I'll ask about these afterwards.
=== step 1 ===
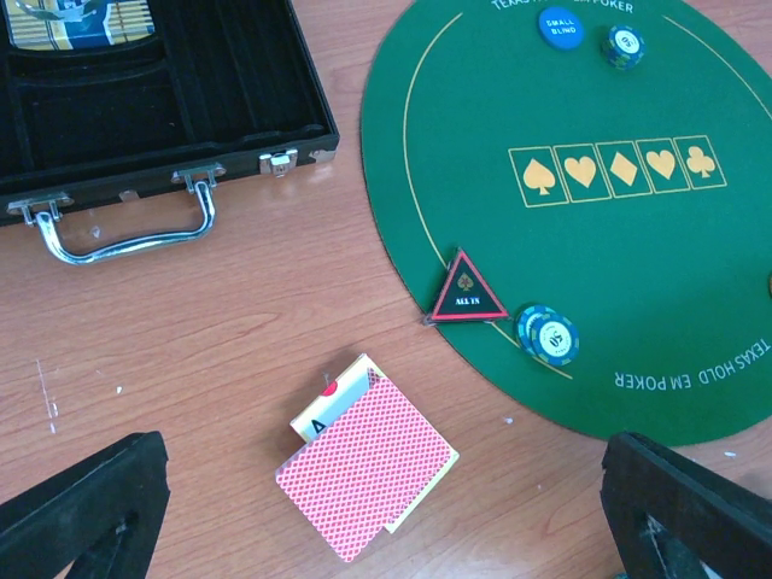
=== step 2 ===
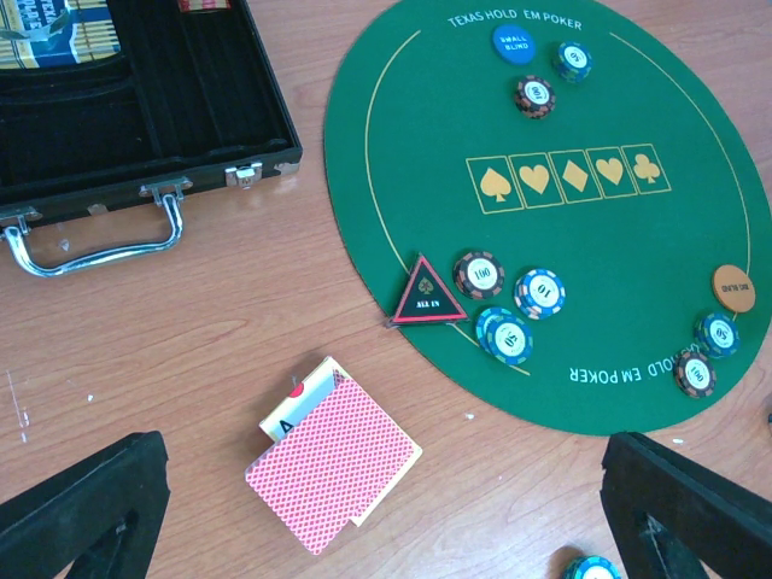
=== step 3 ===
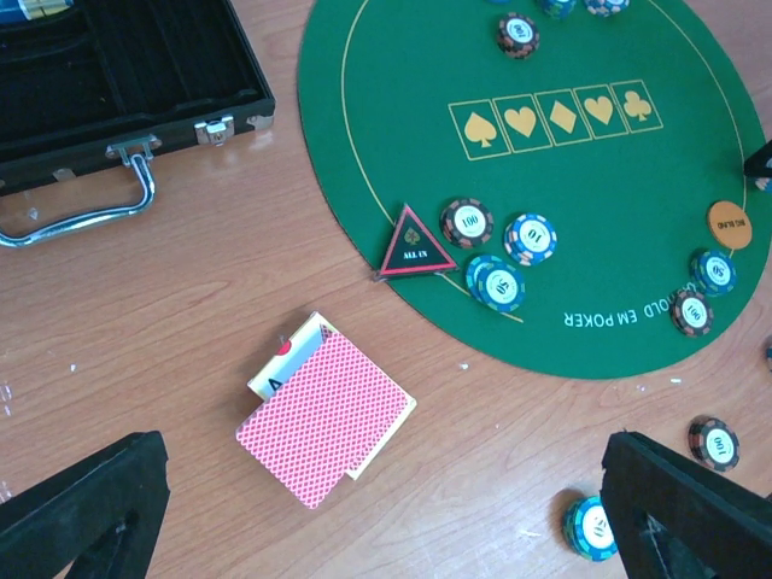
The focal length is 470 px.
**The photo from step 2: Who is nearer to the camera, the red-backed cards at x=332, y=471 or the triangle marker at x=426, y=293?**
the red-backed cards

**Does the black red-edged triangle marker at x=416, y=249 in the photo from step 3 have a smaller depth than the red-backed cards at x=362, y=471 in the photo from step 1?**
no

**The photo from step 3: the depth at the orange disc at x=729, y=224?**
roughly 44.9 cm

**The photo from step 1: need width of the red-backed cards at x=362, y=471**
roughly 9.1 cm

